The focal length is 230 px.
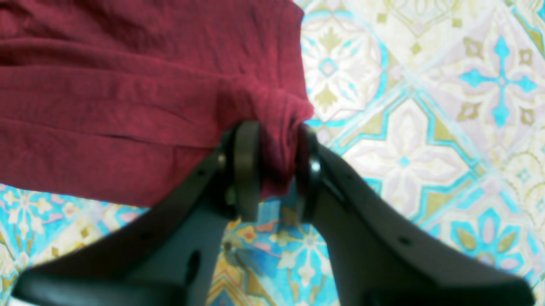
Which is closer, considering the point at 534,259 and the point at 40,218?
the point at 534,259

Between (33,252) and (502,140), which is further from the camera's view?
(33,252)

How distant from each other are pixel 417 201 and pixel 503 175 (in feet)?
0.200

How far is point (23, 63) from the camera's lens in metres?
0.164

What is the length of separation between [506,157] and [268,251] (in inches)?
7.19

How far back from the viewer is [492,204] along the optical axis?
0.530 feet

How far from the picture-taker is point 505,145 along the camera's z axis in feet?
0.530

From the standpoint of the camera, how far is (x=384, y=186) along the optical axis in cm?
16.9

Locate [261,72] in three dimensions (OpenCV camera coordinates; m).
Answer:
(-0.007, -0.054, 0.156)

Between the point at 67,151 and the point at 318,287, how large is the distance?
0.659ft

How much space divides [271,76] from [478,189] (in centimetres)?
16.5

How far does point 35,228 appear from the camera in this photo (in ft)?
0.631

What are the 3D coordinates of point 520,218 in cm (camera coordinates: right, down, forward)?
(17.3, 4.5, 16.0)

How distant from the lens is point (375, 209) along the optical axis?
6.6cm

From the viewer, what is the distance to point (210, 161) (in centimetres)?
9.0

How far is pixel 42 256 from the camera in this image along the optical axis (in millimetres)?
191

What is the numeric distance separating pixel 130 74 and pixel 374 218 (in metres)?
0.170

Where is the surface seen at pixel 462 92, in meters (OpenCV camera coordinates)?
(0.136, -0.044, 0.165)

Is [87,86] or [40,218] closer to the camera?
[87,86]

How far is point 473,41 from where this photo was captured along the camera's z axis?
0.165 m

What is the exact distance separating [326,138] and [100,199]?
0.543ft
